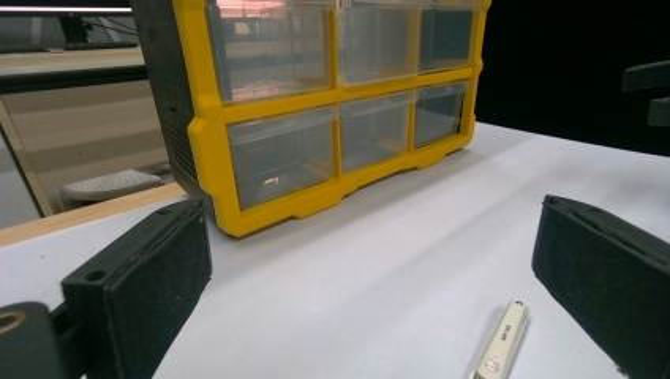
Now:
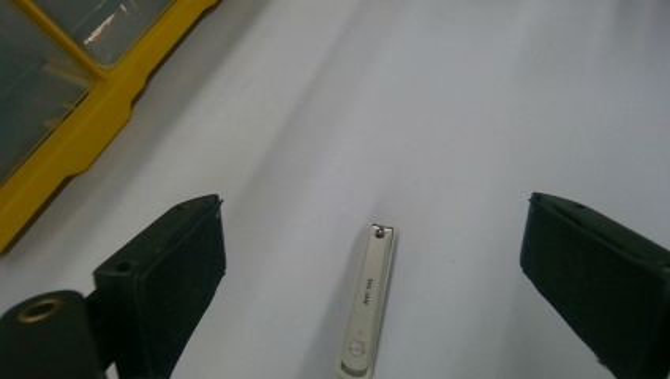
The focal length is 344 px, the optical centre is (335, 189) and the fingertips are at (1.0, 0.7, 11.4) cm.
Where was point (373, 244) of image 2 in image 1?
[513, 307]
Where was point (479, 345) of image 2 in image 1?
out of view
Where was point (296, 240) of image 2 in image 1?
[445, 295]
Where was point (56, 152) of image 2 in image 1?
[295, 199]
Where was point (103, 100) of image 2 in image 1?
[330, 187]
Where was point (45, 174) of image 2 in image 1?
[284, 207]
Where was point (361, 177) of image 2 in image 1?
[503, 276]
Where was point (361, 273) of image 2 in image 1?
[500, 321]
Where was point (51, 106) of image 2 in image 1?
[300, 180]
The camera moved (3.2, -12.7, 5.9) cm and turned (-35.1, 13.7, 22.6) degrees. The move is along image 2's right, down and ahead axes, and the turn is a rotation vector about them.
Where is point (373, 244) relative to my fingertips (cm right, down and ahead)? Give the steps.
Match in image 1: (513, 307)
Lens distortion: small
Without the rotation = (513, 307) rotated by (35.1, -13.7, -22.6) degrees = (411, 34)
Parallax in y = 34 - 244 = -210 px
Pixels from centre = 34 - 189 = -155 px
Depth = (focal length * move down - pixels from centre * move ahead) / parallax = (344 * (-12.7) - (-155) * 5.9) / (-210) = (-4368.8 - (-914.5)) / (-210) = -3454.3 / (-210) = 16.4 cm
Right of the camera = (x - centre x) * depth / focal length = (373 - 335) * 16.4 / 344 = 1.8 cm
Down from the camera = (y - centre y) * depth / focal length = (244 - 189) * 16.4 / 344 = 2.6 cm
Offset = (right, down, depth) - fingertips = (1.8, 2.6, 16.4) - (1.0, 0.7, 11.4) = (0.8, 1.9, 5.0) cm
Would closing now pinch that exact spot? no
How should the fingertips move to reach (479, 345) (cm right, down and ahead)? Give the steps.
Match in image 1: out of view, so can't triangulate
Depth: about 15.0 cm
Right of the camera = (x - centre x) * depth / focal length = (479 - 335) * 15.0 / 344 = 6.3 cm
Down from the camera = (y - centre y) * depth / focal length = (345 - 189) * 15.0 / 344 = 6.8 cm
Offset = (right, down, depth) - fingertips = (6.3, 6.8, 15.0) - (1.0, 0.7, 11.4) = (5.3, 6.1, 3.6) cm
Would closing now pinch that exact spot? no
